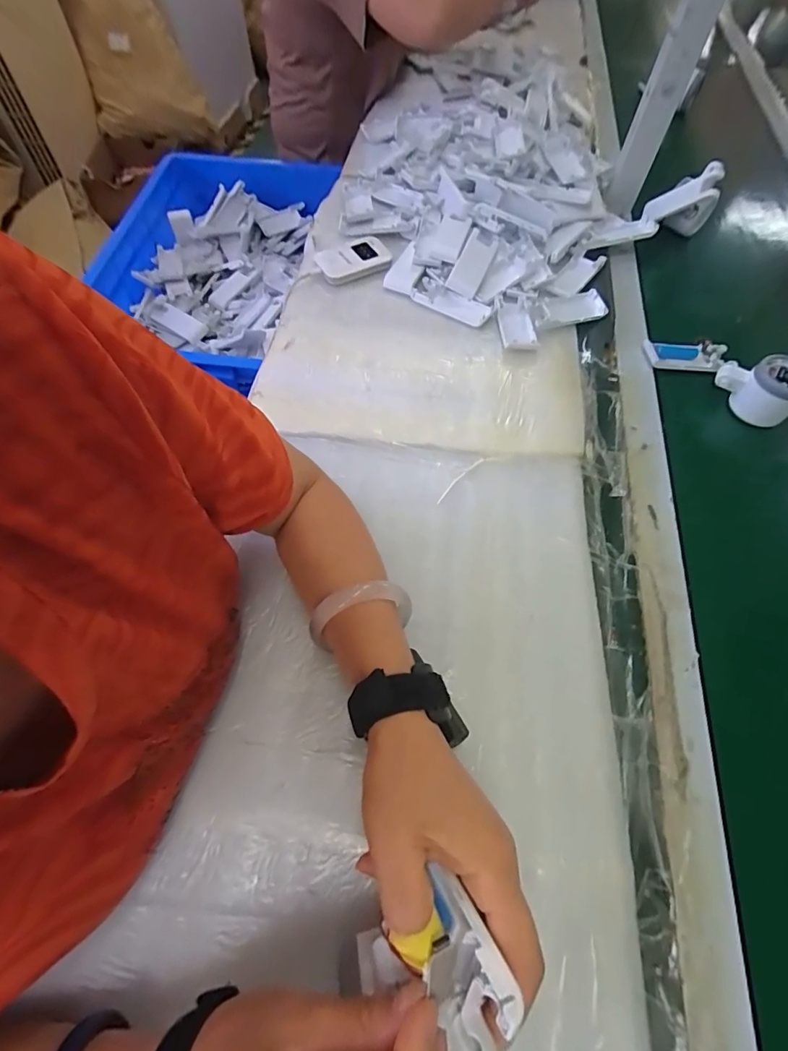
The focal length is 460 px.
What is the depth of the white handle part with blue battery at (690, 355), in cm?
53.8
